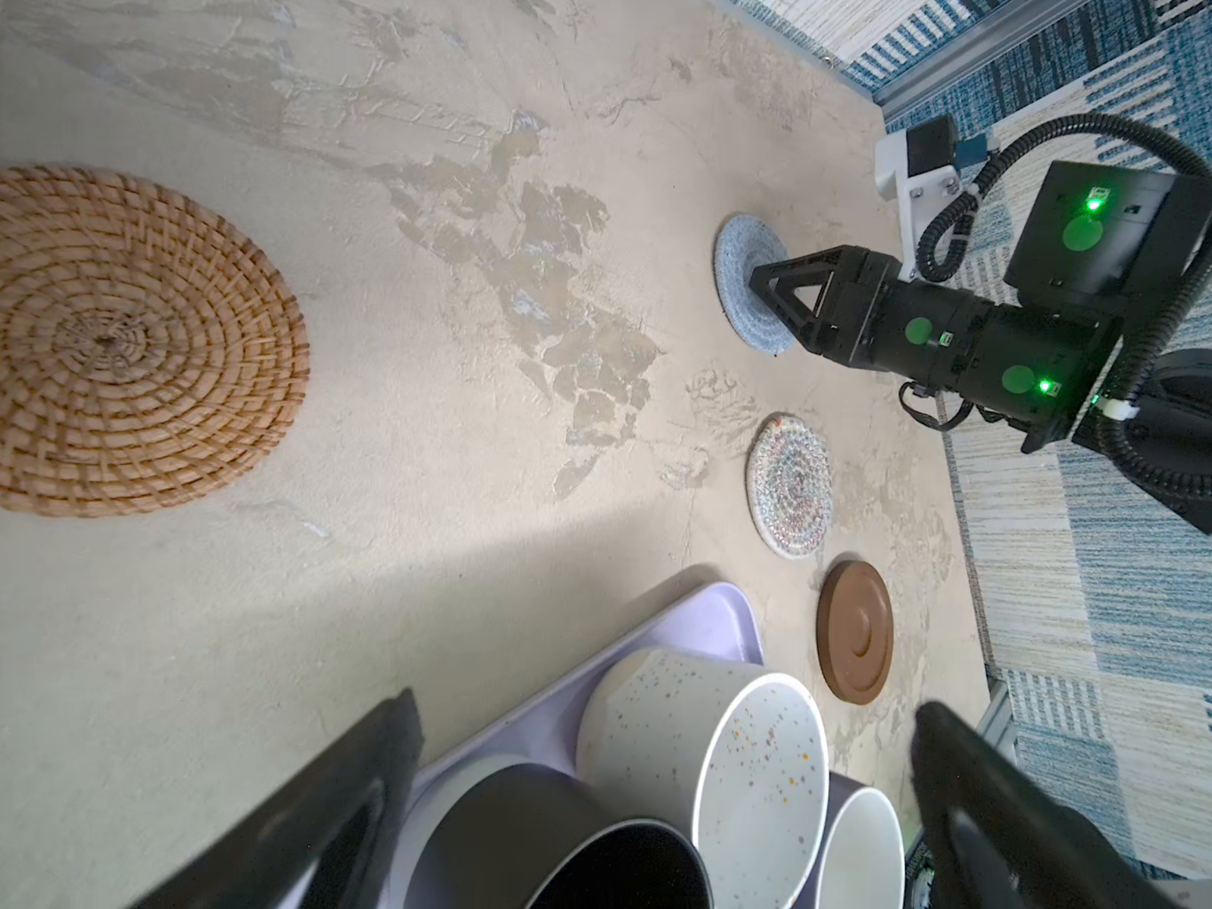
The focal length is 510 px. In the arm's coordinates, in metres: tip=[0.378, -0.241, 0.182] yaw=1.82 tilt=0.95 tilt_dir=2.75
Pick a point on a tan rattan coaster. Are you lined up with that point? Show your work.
Tan rattan coaster: pixel (114, 338)
Spot straight below the gripper: (407, 644)
Gap right in the picture ~ -0.103 m
Gap up in the picture ~ 0.098 m
Picture right, in the arm's axes = (cos(yaw), sin(yaw)) = (cos(1.82), sin(1.82)) = (-0.247, 0.969)
Picture up, in the arm's axes = (-sin(yaw), cos(yaw)) = (-0.969, -0.247)
Move = gap right * picture right + gap up * picture up = -0.103 * (-0.247, 0.969) + 0.098 * (-0.969, -0.247) = (-0.070, -0.124) m
Target = tip + move = (0.378, -0.241) + (-0.070, -0.124) = (0.308, -0.365) m
Distance to move = sqrt((-0.070)**2 + (-0.124)**2) = 0.142 m
Lined up (within 0.02 m)? 0.142 >= 0.02, so no
